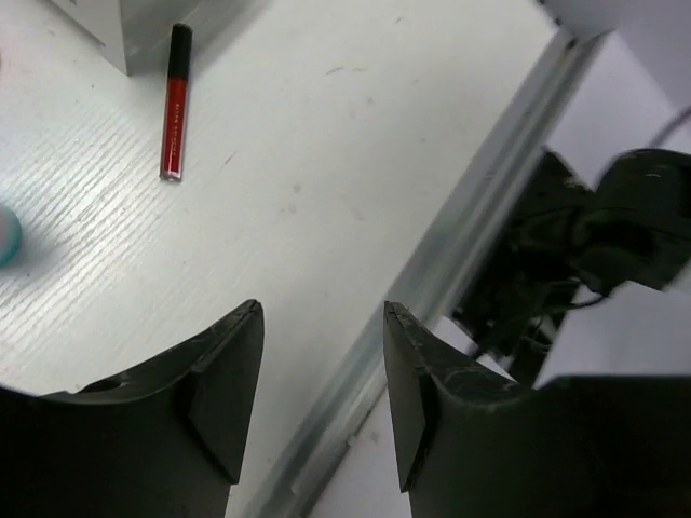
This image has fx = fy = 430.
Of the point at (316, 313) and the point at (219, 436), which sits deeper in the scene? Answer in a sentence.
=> I think the point at (316, 313).
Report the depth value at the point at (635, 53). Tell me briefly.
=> Somewhere near 479 millimetres.
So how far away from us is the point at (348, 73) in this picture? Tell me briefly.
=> Roughly 340 millimetres from the viewpoint.
